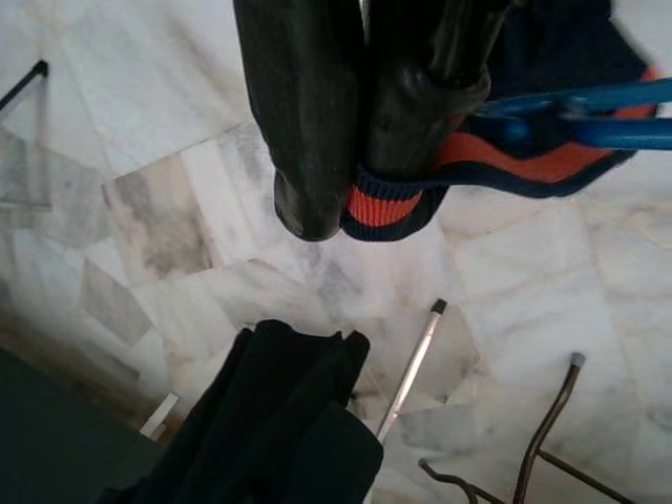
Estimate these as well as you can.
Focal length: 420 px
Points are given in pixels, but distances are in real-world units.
Compute the norm of the vector from the point at (x=645, y=216) to the point at (x=630, y=321). Answer: Approx. 22.7 cm
Pick the nearer of the point at (x=475, y=274) and the point at (x=160, y=264). Answer: The point at (x=475, y=274)
What's the distance to the point at (x=645, y=216) from the camera position? Answer: Approx. 70.4 cm
quick q: the point at (x=190, y=98) under 55 cm from the cam? Answer: No
Is it more than 200 cm from the camera to the point at (x=153, y=217)? Answer: No
From the camera's point of view, how much farther is the point at (x=379, y=381) than the point at (x=630, y=321)? Answer: Approx. 28.5 cm
How far apart, point to point, are the point at (x=475, y=274) and the point at (x=190, y=98)? Answer: Approx. 68.2 cm
